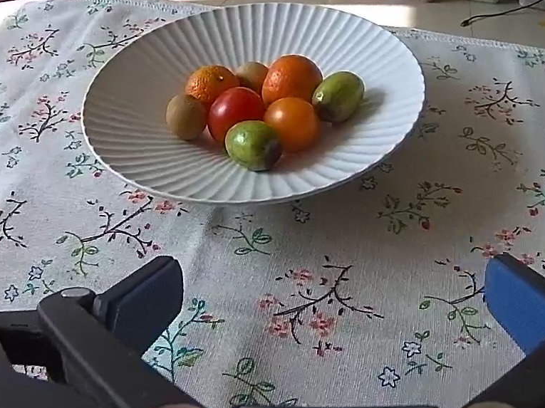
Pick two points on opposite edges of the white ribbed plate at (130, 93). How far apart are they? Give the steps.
Actual size ≈ 20.2 cm
Opposite edges: (82, 115), (424, 92)
Size in pixels = √((424 − 82)² + (115 − 92)²) = 343 px
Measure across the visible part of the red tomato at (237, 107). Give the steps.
Actual size ≈ 3.5 cm
Opposite edges: (208, 126), (259, 95)
Size in pixels = √((259 − 208)² + (126 − 95)²) = 60 px
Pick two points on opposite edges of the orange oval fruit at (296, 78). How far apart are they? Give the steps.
Actual size ≈ 3.6 cm
Opposite edges: (263, 82), (322, 75)
Size in pixels = √((322 − 263)² + (82 − 75)²) = 59 px
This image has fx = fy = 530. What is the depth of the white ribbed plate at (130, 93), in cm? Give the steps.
Depth = focal length × actual size / size in pixels = 530 × 20.2 / 343 = 31.2 cm
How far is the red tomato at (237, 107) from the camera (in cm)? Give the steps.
Depth = focal length × actual size / size in pixels = 530 × 3.5 / 60 = 30.9 cm
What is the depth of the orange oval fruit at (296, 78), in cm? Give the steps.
Depth = focal length × actual size / size in pixels = 530 × 3.6 / 59 = 32.3 cm
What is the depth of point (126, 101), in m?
0.320
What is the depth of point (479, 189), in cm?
30.6
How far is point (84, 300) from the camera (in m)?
0.090
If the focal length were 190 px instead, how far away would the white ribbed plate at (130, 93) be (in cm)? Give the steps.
Depth = focal length × actual size / size in pixels = 190 × 20.2 / 343 = 11.2 cm
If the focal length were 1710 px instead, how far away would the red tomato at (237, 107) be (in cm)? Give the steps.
Depth = focal length × actual size / size in pixels = 1710 × 3.5 / 60 = 99.8 cm
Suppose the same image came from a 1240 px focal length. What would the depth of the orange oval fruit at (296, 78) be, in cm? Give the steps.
Depth = focal length × actual size / size in pixels = 1240 × 3.6 / 59 = 75.7 cm
